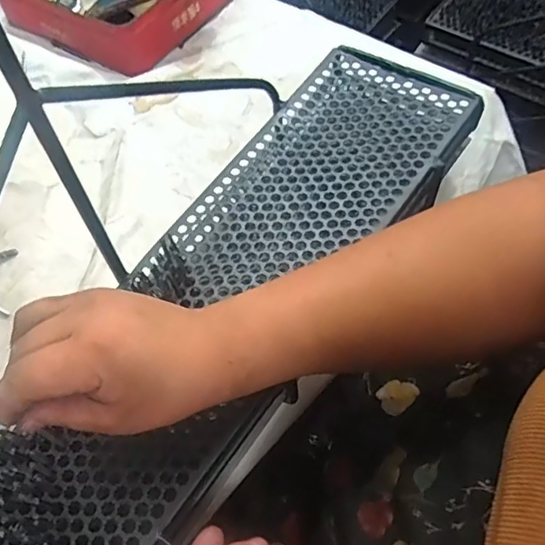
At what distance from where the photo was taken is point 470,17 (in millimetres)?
909

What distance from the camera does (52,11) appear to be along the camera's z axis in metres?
0.643

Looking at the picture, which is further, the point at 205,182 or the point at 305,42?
the point at 305,42

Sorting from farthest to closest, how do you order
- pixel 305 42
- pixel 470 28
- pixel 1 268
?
pixel 470 28 → pixel 305 42 → pixel 1 268

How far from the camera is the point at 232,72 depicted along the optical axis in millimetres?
635

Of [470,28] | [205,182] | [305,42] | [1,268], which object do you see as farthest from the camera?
[470,28]

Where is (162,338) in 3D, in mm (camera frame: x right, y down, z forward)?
(-57, 35, 270)

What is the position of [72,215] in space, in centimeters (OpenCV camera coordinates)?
(-19.2, -5.2, 51.1)

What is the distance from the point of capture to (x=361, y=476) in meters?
0.376

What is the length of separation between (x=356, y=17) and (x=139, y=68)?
561 millimetres

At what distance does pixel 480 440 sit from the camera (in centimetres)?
32.8

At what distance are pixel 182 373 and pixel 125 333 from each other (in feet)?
0.122

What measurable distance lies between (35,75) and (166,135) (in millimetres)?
184

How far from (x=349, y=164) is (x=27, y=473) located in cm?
33.9

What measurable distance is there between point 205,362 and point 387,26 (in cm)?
99.7

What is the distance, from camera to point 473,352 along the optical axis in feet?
1.078

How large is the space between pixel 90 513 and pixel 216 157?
14.80 inches

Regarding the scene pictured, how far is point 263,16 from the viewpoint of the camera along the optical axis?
0.684 m

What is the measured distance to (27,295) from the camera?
1.510ft

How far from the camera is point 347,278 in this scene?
0.307 m

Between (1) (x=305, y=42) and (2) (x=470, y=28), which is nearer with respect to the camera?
(1) (x=305, y=42)

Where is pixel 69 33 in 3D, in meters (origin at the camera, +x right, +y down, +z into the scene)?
(-0.240, -0.274, 0.651)
